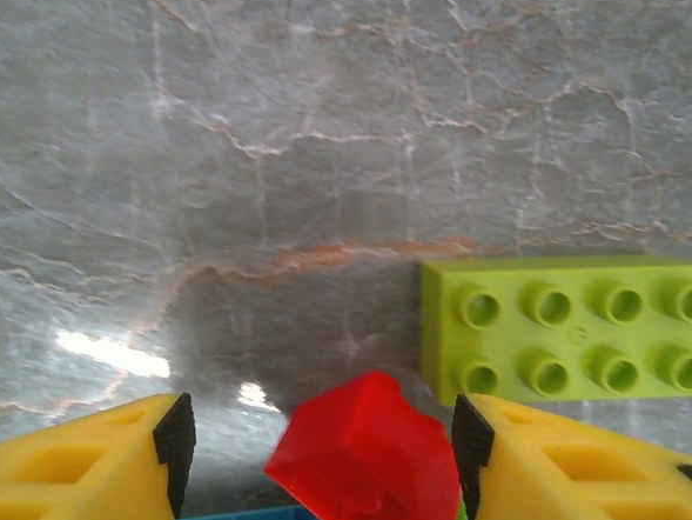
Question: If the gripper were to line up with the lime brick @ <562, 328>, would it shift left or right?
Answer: Right

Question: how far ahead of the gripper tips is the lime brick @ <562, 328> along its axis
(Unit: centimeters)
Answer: 1.5 centimeters

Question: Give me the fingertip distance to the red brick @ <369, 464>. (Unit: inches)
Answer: 0.5 inches

